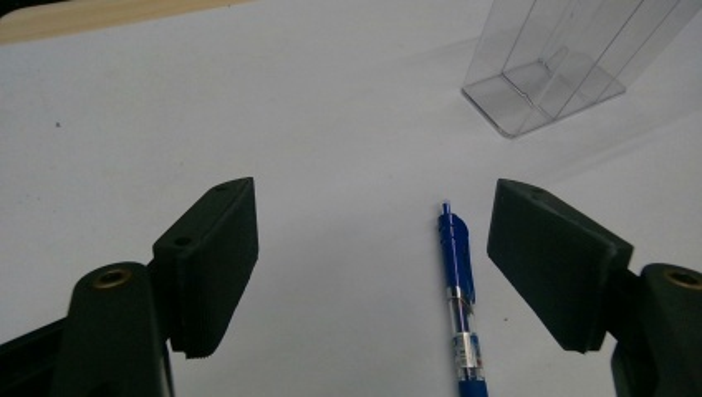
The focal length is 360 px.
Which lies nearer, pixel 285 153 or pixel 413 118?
pixel 285 153

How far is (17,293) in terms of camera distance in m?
0.182

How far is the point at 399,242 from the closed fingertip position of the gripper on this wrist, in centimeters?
9.9

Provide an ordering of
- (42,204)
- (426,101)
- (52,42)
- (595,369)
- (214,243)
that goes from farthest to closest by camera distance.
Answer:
(52,42), (426,101), (42,204), (595,369), (214,243)

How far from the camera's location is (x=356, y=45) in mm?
304

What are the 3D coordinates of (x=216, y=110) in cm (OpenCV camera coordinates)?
(-9.7, -6.4, 25.7)

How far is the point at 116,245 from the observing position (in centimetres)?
19.8

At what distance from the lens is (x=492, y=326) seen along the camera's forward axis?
18.2 cm

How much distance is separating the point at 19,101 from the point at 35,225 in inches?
4.47

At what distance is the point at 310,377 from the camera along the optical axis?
0.547ft

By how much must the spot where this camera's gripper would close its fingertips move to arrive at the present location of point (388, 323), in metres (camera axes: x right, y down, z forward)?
(0.009, 0.061, 0.069)

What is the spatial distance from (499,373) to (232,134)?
0.694 feet

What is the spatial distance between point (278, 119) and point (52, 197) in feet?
0.476

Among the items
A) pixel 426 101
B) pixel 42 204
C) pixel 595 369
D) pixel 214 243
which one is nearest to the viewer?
pixel 214 243

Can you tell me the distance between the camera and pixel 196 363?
16.8cm

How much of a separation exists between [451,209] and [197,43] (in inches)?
9.65

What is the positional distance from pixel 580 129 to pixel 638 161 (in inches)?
1.66

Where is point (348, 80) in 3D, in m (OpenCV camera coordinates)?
(-0.002, -0.093, 0.280)

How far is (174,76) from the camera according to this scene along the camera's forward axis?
0.274 metres

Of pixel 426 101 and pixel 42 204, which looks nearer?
pixel 42 204

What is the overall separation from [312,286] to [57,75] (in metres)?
0.259

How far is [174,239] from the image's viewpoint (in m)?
0.071

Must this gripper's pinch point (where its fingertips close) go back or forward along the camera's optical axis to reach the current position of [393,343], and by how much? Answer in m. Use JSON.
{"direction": "forward", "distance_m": 0.065}

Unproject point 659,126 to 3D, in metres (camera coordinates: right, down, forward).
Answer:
(0.231, -0.054, 0.267)

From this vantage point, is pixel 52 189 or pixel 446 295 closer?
pixel 446 295

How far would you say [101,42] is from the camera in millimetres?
293

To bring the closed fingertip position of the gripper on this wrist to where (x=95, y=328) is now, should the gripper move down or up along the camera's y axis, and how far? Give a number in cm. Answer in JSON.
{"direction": "down", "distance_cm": 1.9}
